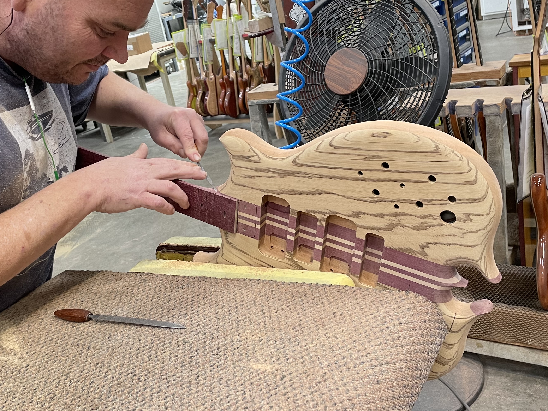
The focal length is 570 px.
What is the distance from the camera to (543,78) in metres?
2.34

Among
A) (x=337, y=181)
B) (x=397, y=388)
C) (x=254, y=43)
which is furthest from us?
(x=254, y=43)

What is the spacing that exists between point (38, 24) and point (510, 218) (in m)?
1.93

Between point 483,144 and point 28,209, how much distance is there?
4.84 feet

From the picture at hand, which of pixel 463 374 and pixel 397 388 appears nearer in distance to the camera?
pixel 397 388

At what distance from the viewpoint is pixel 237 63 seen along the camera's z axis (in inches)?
174

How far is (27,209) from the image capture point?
0.81 metres

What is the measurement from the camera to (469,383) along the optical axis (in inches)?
69.7

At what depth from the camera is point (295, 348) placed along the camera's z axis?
73 cm

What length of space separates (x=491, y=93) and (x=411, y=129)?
1175 millimetres

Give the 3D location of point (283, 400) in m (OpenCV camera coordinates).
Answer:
(0.01, 0.22, 0.64)

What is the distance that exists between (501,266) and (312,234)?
1.02 m

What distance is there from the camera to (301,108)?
3.93 ft

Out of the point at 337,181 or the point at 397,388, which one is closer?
the point at 397,388

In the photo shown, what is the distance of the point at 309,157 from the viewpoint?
88 cm

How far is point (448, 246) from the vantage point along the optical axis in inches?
31.9

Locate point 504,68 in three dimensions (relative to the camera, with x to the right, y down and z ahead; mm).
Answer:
(871, -519, 2160)

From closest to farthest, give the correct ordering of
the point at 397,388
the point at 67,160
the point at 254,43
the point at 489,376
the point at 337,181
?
the point at 397,388 → the point at 337,181 → the point at 67,160 → the point at 489,376 → the point at 254,43

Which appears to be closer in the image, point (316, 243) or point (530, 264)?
point (316, 243)

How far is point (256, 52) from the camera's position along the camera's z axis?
4203 millimetres

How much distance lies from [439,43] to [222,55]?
3523mm

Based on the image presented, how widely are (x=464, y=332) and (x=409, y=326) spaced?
155 mm

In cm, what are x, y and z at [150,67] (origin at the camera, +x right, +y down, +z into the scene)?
(-115, -129, 521)
